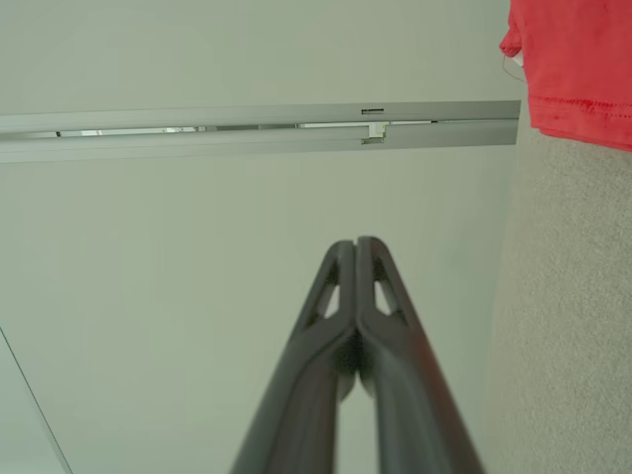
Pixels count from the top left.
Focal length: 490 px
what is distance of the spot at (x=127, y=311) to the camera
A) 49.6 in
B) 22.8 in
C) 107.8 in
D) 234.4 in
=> B
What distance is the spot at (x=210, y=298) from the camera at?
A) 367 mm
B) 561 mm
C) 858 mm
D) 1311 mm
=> B
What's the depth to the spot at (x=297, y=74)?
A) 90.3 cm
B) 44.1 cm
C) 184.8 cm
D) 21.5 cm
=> B
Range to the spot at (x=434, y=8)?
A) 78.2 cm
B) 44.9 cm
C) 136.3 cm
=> B
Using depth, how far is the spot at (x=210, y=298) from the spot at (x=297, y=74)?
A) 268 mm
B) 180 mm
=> A
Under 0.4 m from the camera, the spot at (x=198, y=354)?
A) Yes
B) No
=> B
